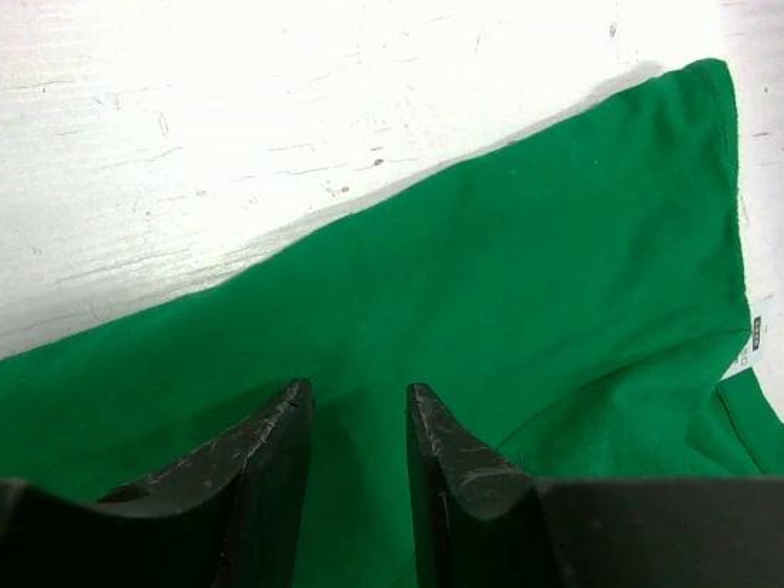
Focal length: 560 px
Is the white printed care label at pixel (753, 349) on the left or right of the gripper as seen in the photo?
Right

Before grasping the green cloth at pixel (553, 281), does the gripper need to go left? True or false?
False

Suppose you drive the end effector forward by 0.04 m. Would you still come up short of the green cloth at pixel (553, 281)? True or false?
True

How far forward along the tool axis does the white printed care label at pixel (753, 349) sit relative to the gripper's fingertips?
About 0.072 m

